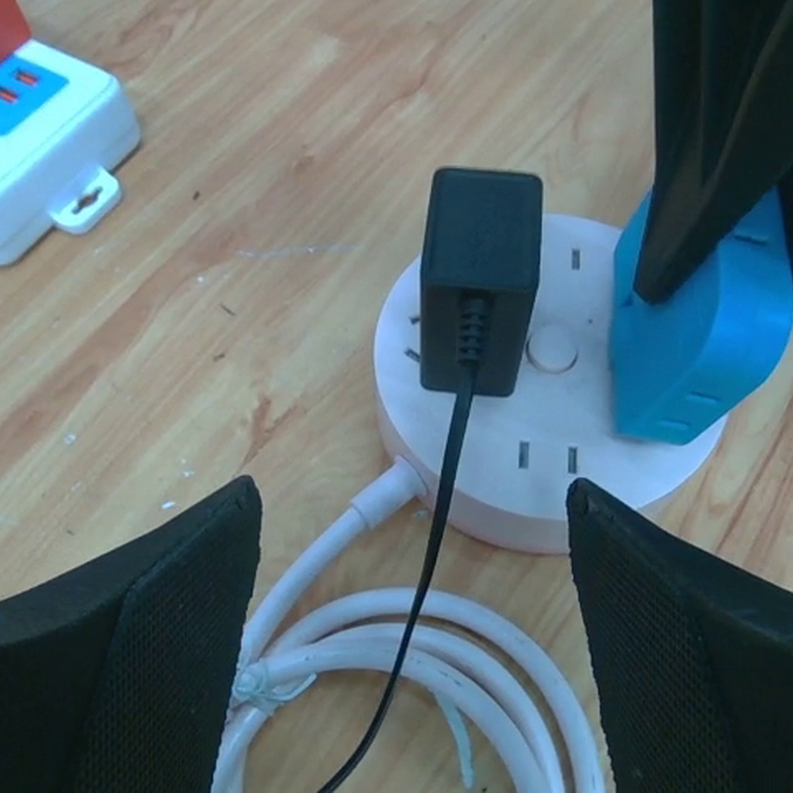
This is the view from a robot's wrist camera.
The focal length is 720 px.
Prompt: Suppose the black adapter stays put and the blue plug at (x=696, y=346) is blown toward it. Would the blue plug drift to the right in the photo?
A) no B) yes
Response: A) no

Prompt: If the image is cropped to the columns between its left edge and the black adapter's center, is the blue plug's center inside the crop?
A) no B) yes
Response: A) no

